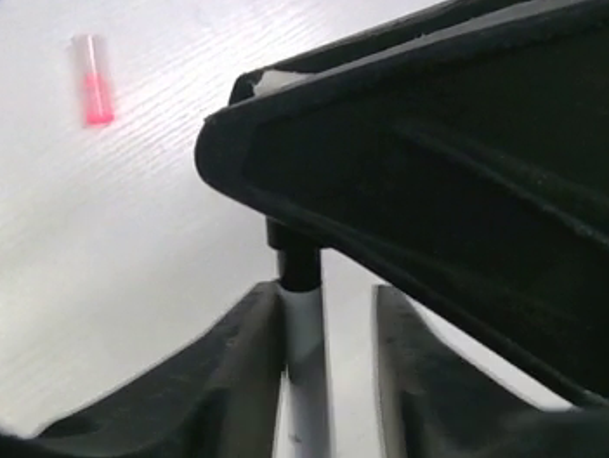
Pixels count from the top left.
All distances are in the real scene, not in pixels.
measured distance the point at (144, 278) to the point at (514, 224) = 245 millimetres
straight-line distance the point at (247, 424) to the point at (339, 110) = 49 millimetres
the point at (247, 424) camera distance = 103 millimetres
